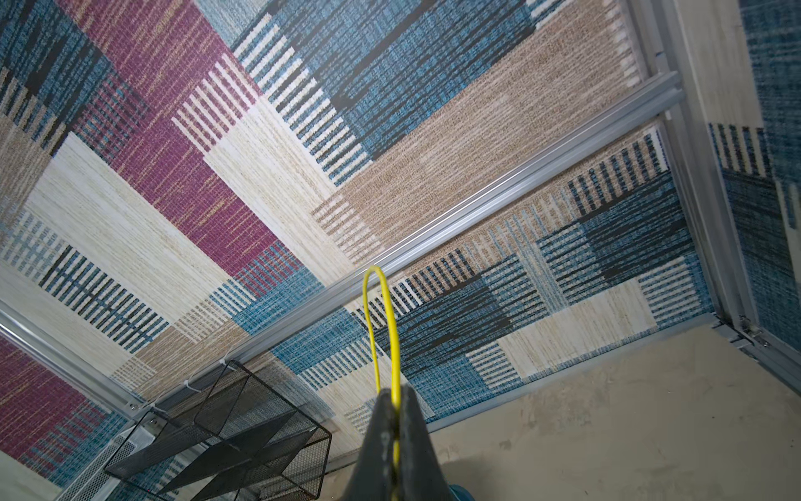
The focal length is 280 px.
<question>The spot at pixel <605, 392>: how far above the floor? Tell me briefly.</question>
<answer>It's 0.0 centimetres up.</answer>
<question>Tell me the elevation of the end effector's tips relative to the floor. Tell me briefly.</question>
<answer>The tips are 45.5 centimetres up.</answer>
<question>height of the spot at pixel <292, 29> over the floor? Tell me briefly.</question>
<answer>It's 68.1 centimetres up.</answer>
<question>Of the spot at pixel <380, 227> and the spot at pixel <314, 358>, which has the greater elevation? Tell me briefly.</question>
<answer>The spot at pixel <380, 227> is higher.</answer>
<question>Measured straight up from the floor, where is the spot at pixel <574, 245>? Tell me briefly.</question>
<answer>Its height is 21.0 centimetres.</answer>
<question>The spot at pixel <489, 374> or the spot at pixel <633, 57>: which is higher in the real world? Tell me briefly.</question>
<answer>The spot at pixel <633, 57> is higher.</answer>
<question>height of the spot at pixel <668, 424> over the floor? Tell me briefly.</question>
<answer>It's 0.0 centimetres up.</answer>
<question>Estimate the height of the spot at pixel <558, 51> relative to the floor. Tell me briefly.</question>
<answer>Its height is 46.8 centimetres.</answer>
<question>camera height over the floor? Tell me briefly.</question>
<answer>It's 52.1 centimetres up.</answer>
